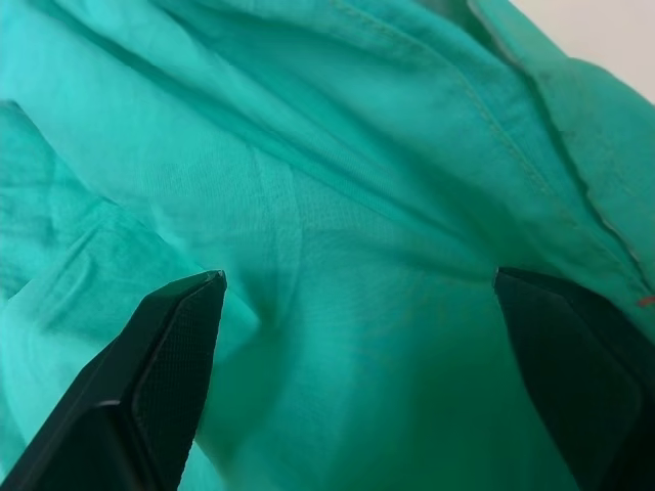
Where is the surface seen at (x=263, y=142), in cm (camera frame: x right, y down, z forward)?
(-1.7, -2.8, 10.6)

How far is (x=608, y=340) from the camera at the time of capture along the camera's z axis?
65 mm

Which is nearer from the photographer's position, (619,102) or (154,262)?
(619,102)

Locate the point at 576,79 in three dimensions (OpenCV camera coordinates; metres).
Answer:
(0.046, -0.031, 0.074)

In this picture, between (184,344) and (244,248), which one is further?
(244,248)

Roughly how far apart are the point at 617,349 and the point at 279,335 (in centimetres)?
7.4

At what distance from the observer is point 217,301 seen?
0.092 metres

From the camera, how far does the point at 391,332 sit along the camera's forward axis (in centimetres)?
10.1

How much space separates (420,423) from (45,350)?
0.105m

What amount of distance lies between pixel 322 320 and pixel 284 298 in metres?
0.012

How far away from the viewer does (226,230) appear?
107 millimetres

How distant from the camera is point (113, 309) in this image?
115 millimetres

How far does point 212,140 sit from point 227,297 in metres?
0.043

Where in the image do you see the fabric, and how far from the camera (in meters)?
[338, 153], 0.100 meters

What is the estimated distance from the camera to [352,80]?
3.54 inches

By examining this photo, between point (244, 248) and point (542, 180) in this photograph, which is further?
point (244, 248)

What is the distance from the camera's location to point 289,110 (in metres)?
0.100

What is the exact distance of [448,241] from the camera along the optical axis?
0.097 m
